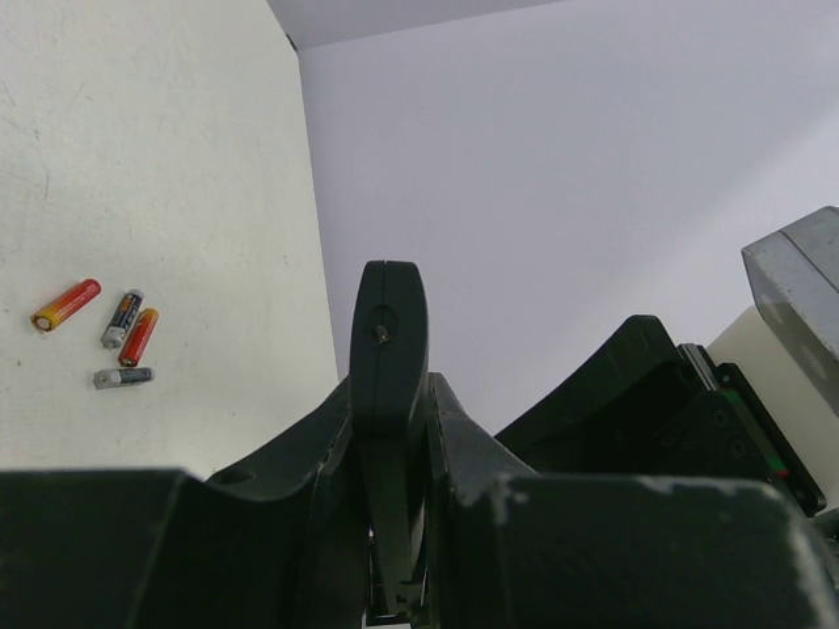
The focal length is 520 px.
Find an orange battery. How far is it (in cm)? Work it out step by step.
Location: (68, 304)
Opposite edges: (35, 327), (99, 283)
Apparent size = sqrt((99 - 35)^2 + (327 - 283)^2) = 78 px
True size ≈ 4.1 cm
Depth = focal length * true size / apparent size = 520 * 4.1 / 78 = 27.3 cm
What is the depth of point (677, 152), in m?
0.810
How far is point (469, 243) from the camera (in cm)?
84.0
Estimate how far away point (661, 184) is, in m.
0.810
